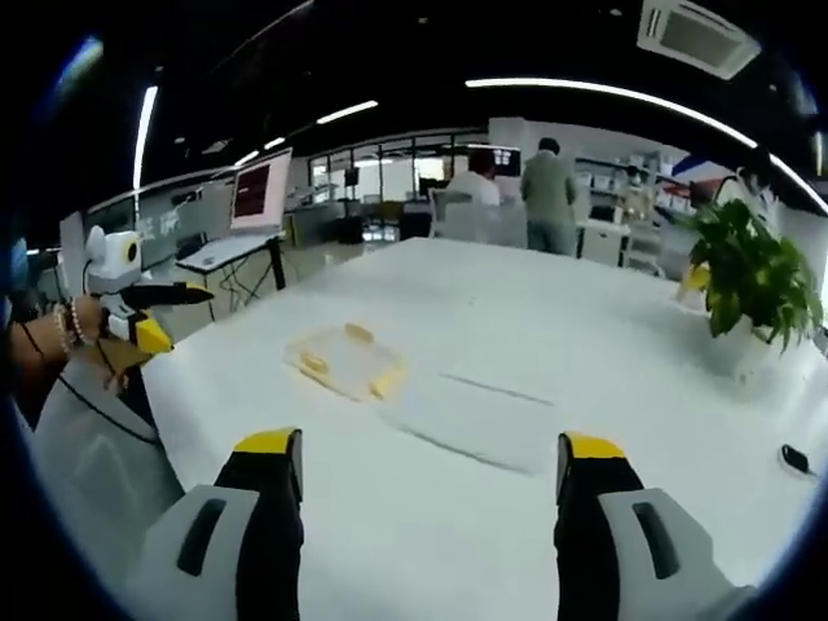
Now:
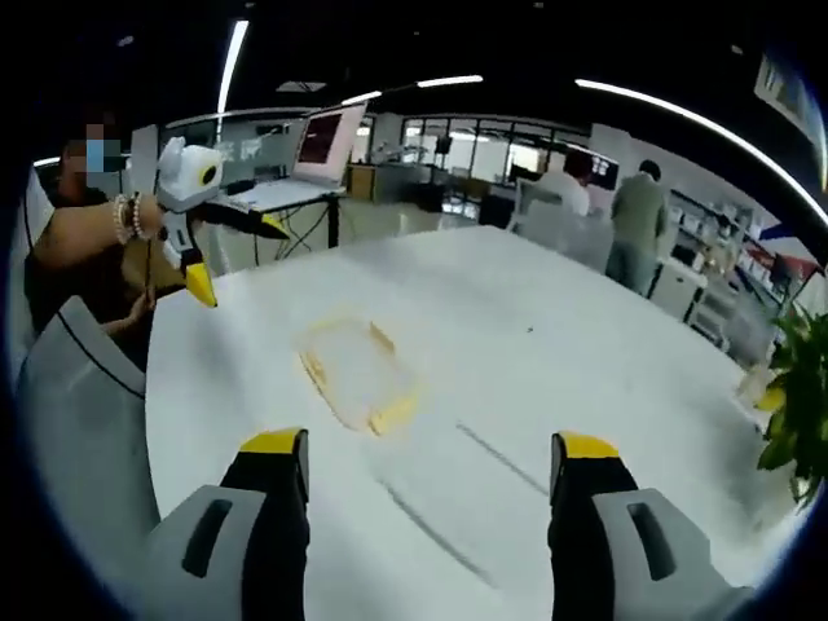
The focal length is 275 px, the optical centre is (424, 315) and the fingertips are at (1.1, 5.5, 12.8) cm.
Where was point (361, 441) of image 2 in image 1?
[370, 407]
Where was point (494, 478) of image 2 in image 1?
[488, 401]
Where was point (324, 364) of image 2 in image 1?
[322, 358]
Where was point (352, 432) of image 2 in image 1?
[358, 403]
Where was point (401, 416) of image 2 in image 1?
[396, 381]
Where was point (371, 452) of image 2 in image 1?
[382, 411]
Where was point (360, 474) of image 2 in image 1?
[381, 428]
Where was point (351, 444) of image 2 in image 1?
[362, 410]
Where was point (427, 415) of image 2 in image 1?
[415, 375]
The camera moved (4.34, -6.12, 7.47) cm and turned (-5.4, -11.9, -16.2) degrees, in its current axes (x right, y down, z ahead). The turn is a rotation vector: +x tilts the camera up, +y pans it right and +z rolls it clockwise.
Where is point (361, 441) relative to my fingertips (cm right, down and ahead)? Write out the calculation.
In image 1: (370, 407)
Lens distortion: too large to triangulate
Estimated depth ≈ 25.4 cm
Right of the camera ≈ -6.4 cm
Down from the camera ≈ 13.0 cm
Offset = (right, down, depth) - fingertips = (-6.4, 13.0, 25.4) - (1.1, 5.5, 12.8) = (-7.5, 7.5, 12.6) cm
Between the fingers? no
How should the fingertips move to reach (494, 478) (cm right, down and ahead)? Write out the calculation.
In image 1: (488, 401)
Lens distortion: too large to triangulate
Estimated depth ≈ 23.4 cm
Right of the camera ≈ 7.1 cm
Down from the camera ≈ 16.4 cm
Offset = (right, down, depth) - fingertips = (7.1, 16.4, 23.4) - (1.1, 5.5, 12.8) = (6.0, 10.9, 10.6) cm
Between the fingers? no
